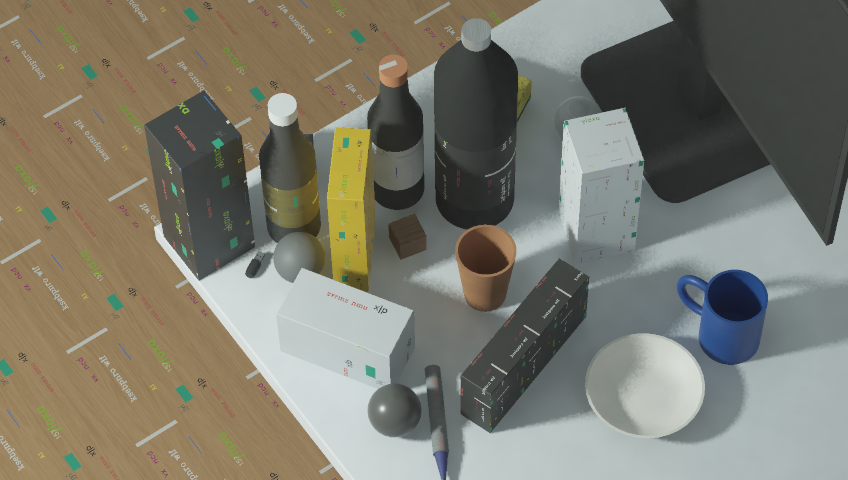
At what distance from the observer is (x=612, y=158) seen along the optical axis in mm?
2777

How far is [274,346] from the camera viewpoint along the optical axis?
287.0 centimetres

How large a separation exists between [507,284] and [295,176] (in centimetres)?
25.6

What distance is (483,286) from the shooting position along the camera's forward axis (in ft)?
9.289

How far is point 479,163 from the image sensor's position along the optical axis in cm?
283.2

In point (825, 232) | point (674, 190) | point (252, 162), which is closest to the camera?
point (825, 232)

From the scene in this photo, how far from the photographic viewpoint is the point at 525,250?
2.931 m

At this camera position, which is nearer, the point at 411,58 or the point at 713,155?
the point at 713,155

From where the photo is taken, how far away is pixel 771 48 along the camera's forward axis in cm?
270.4

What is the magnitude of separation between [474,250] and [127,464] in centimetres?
91.2

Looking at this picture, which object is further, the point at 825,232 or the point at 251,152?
the point at 251,152

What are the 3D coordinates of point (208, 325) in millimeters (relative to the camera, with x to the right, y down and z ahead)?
(-300, 119, 3718)

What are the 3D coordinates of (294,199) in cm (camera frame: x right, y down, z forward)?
(-13.9, -4.3, 285.5)

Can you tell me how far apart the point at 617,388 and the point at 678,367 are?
0.226ft

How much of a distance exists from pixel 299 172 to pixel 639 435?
45.2 centimetres

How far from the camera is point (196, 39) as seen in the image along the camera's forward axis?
13.057 ft

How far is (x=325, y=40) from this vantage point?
3.976m
